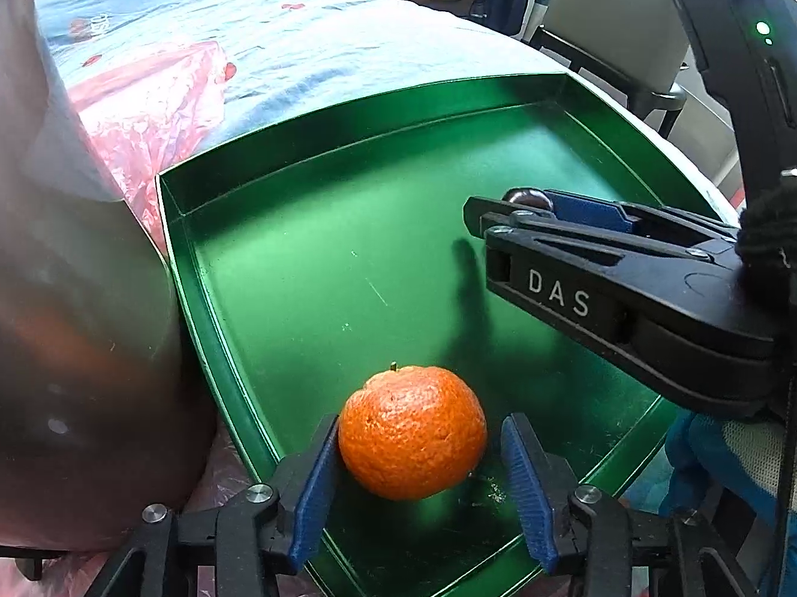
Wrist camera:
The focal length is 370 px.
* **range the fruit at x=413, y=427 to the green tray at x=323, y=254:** 3.9 inches
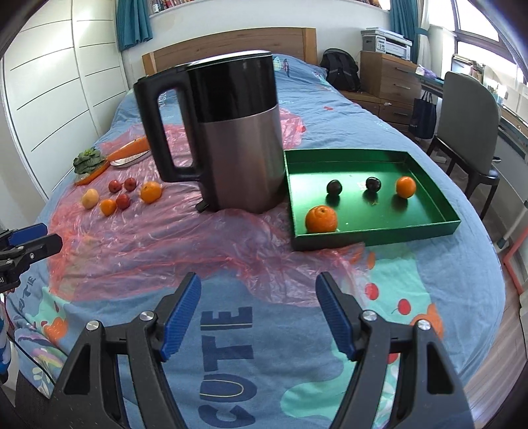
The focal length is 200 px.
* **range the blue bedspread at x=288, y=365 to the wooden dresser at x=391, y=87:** 75.5 inches
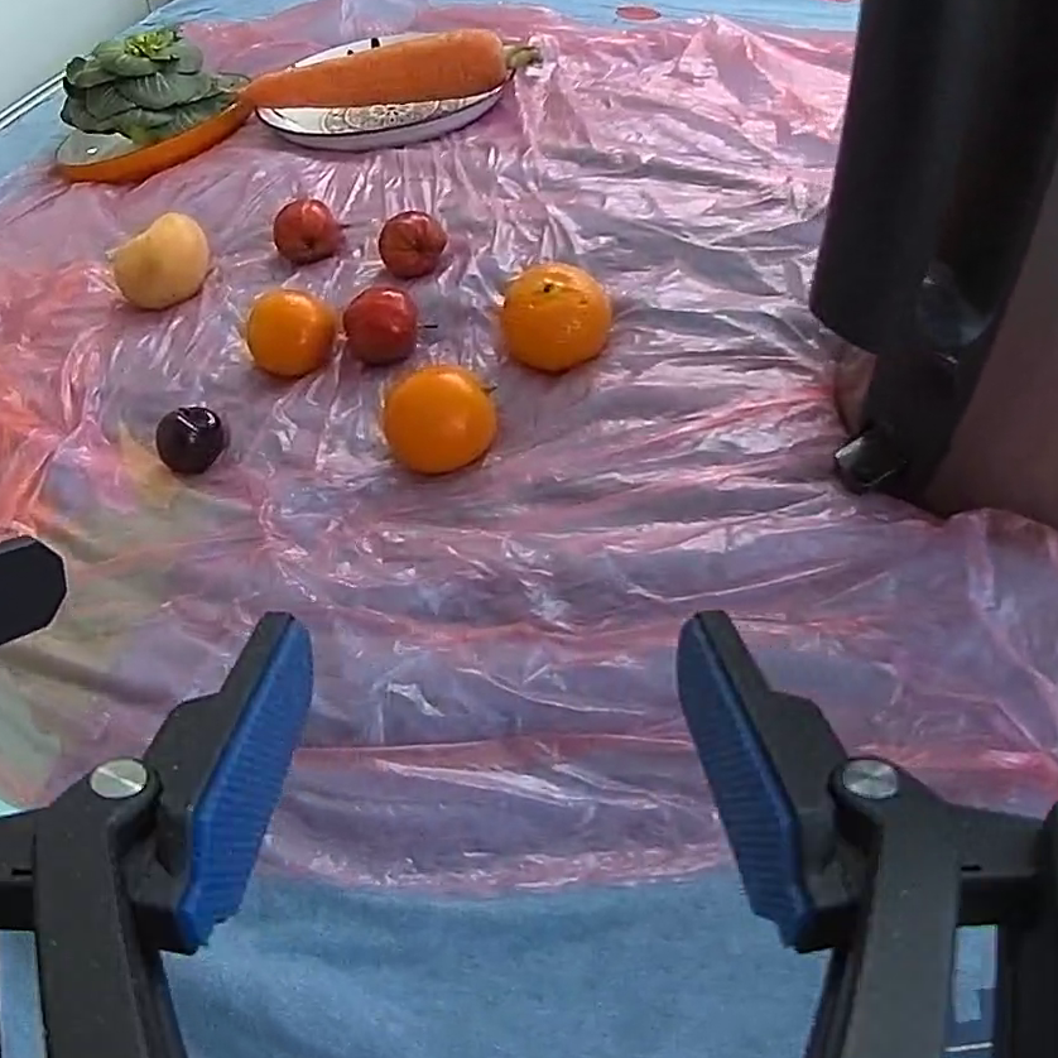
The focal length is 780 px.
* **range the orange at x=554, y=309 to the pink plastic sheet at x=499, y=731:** 6.4 inches
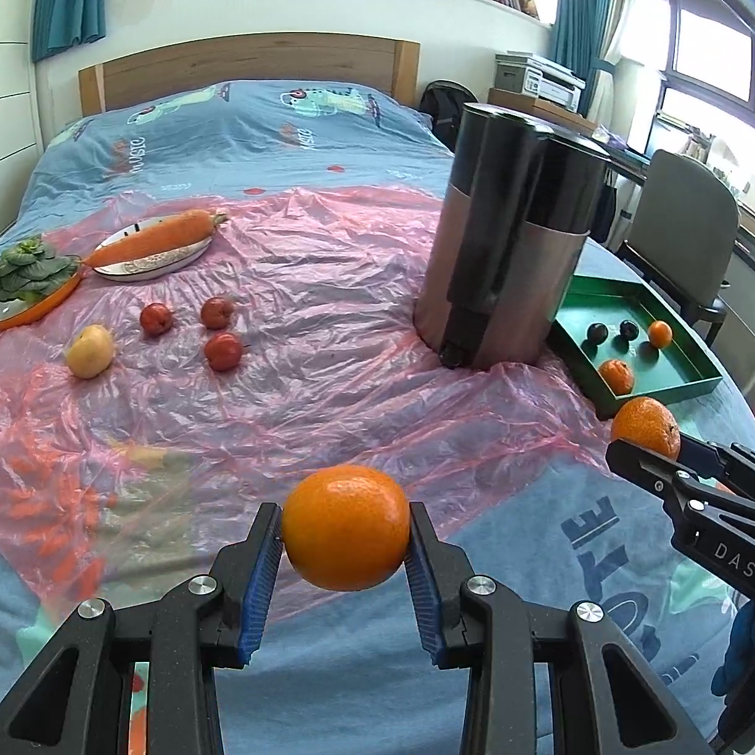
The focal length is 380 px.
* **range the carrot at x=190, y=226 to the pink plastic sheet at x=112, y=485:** 14.7 inches
